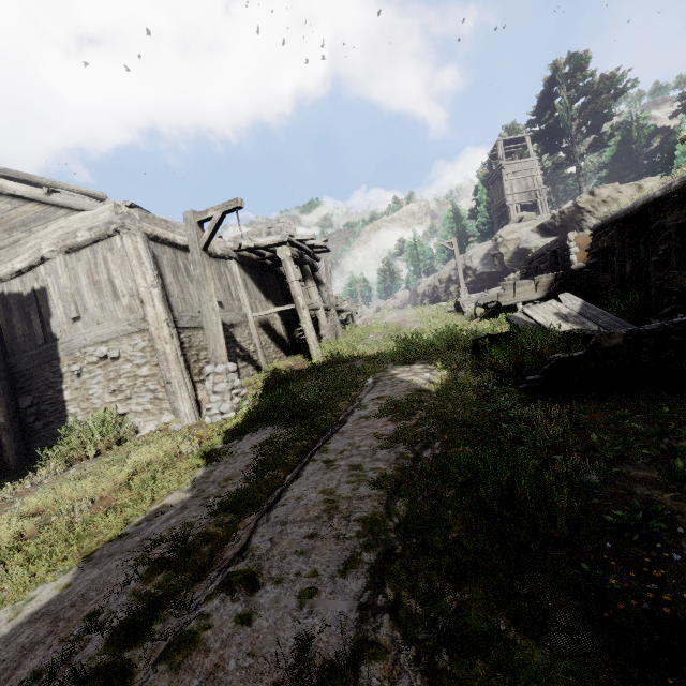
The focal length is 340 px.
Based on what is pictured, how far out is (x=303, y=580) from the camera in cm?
246

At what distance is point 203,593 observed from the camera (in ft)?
8.54

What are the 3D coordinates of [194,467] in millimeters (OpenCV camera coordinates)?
(-2134, 1795, 4930)

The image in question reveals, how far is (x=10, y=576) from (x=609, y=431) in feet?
20.8

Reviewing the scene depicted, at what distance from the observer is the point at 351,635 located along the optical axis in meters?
1.95

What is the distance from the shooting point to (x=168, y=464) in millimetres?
5406

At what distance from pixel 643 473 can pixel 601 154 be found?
61491mm

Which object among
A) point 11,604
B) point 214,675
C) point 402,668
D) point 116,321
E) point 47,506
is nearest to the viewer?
point 402,668

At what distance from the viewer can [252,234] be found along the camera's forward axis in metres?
30.8

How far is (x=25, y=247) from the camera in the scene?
898 cm

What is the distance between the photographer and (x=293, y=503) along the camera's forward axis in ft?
11.6

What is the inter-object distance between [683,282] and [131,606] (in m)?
9.05

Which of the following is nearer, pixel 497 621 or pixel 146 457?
pixel 497 621

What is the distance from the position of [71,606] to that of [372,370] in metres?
7.07

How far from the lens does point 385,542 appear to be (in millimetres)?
2627

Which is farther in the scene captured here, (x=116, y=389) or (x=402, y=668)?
(x=116, y=389)

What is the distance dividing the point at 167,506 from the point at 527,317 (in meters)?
7.89

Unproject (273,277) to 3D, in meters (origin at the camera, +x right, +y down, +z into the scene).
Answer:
(-3.51, -3.34, 17.39)

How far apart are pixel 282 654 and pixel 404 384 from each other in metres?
5.37

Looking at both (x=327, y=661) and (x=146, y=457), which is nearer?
(x=327, y=661)

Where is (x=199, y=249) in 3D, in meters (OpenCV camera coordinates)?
(-3.25, -2.13, 7.80)

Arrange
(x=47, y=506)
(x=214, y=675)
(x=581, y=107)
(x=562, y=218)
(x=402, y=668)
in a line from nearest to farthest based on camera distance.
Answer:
(x=402, y=668), (x=214, y=675), (x=47, y=506), (x=562, y=218), (x=581, y=107)

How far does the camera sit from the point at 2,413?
8.80 m
